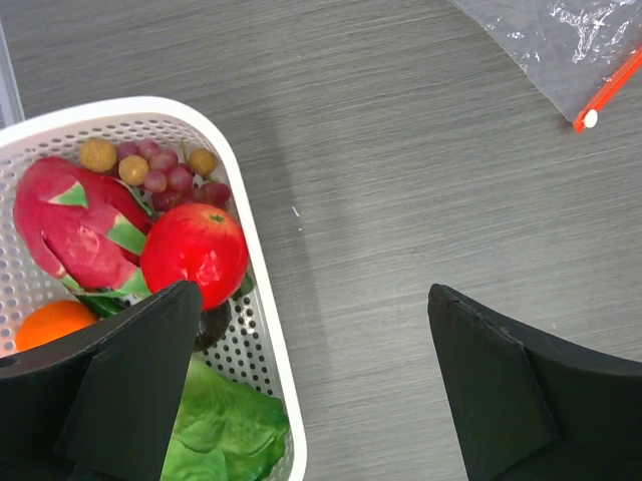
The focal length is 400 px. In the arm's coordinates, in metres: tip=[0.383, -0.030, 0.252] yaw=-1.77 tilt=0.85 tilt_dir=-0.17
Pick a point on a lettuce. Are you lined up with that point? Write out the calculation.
Lettuce: pixel (221, 431)
Going straight down, the gripper lands at: (324, 254)
Offset right in the picture ≈ -0.076 m
Offset up in the picture ≈ -0.128 m
Picture right, in the arm's axes = (cos(yaw), sin(yaw)) = (cos(-1.77), sin(-1.77)) = (-0.198, -0.980)
Picture up, in the arm's axes = (-sin(yaw), cos(yaw)) = (0.980, -0.198)
Move = offset right · picture right + offset up · picture up = -0.076 · (-0.198, -0.980) + (-0.128) · (0.980, -0.198) = (-0.110, 0.100) m
New position = tip + move = (0.383, -0.030) + (-0.110, 0.100) = (0.273, 0.070) m
Length of the move = √((-0.110)² + 0.100²) = 0.149 m
Lined up (within 0.02 m)? 0.149 ≥ 0.02, so no
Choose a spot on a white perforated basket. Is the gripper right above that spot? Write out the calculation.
White perforated basket: pixel (253, 235)
Going straight down, the gripper lands at: (324, 254)
Offset right in the picture ≈ -0.052 m
Offset up in the picture ≈ 0.019 m
Picture right, in the arm's axes = (cos(yaw), sin(yaw)) = (cos(-1.77), sin(-1.77)) = (-0.198, -0.980)
Picture up, in the arm's axes = (-sin(yaw), cos(yaw)) = (0.980, -0.198)
Move = offset right · picture right + offset up · picture up = -0.052 · (-0.198, -0.980) + 0.019 · (0.980, -0.198) = (0.029, 0.047) m
New position = tip + move = (0.383, -0.030) + (0.029, 0.047) = (0.412, 0.017) m
Length of the move = √(0.029² + 0.047²) = 0.055 m
Lined up (within 0.02 m)? 0.055 ≥ 0.02, so no
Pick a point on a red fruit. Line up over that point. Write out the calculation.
Red fruit: pixel (196, 251)
Going straight down, the gripper lands at: (324, 254)
Offset right in the picture ≈ -0.089 m
Offset up in the picture ≈ 0.010 m
Picture right, in the arm's axes = (cos(yaw), sin(yaw)) = (cos(-1.77), sin(-1.77)) = (-0.198, -0.980)
Picture up, in the arm's axes = (-sin(yaw), cos(yaw)) = (0.980, -0.198)
Move = offset right · picture right + offset up · picture up = -0.089 · (-0.198, -0.980) + 0.010 · (0.980, -0.198) = (0.027, 0.085) m
New position = tip + move = (0.383, -0.030) + (0.027, 0.085) = (0.410, 0.055) m
Length of the move = √(0.027² + 0.085²) = 0.089 m
Lined up before the move (within 0.02 m)? 0.089 ≥ 0.02, so no
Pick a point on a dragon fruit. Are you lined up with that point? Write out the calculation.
Dragon fruit: pixel (75, 225)
Going straight down, the gripper lands at: (324, 254)
Offset right in the picture ≈ -0.184 m
Offset up in the picture ≈ 0.027 m
Picture right, in the arm's axes = (cos(yaw), sin(yaw)) = (cos(-1.77), sin(-1.77)) = (-0.198, -0.980)
Picture up, in the arm's axes = (-sin(yaw), cos(yaw)) = (0.980, -0.198)
Move = offset right · picture right + offset up · picture up = -0.184 · (-0.198, -0.980) + 0.027 · (0.980, -0.198) = (0.063, 0.175) m
New position = tip + move = (0.383, -0.030) + (0.063, 0.175) = (0.446, 0.145) m
Length of the move = √(0.063² + 0.175²) = 0.186 m
Lined up (within 0.02 m)? 0.186 ≥ 0.02, so no
